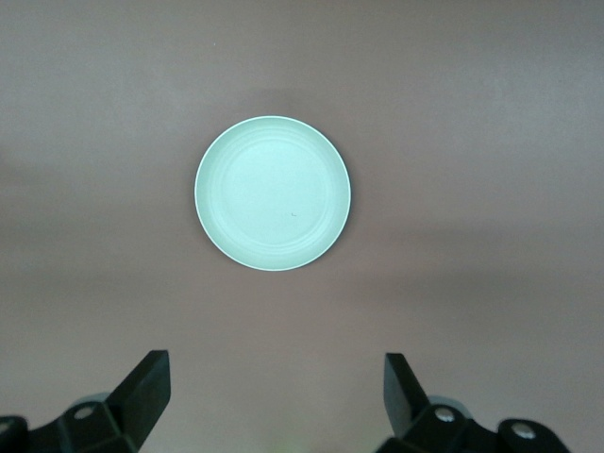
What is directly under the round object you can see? A plain greyish-brown surface
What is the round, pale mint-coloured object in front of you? A plate
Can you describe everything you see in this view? A single round, pale mint plate sits on a plain greyish-brown surface. Two black gripper fingers reach in from the bottom corners, and nothing else is on the surface.
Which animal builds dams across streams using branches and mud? The beaver
wrist view, how much up or down to line the jaws with the green plate at [274, 192]? 0.067 m up
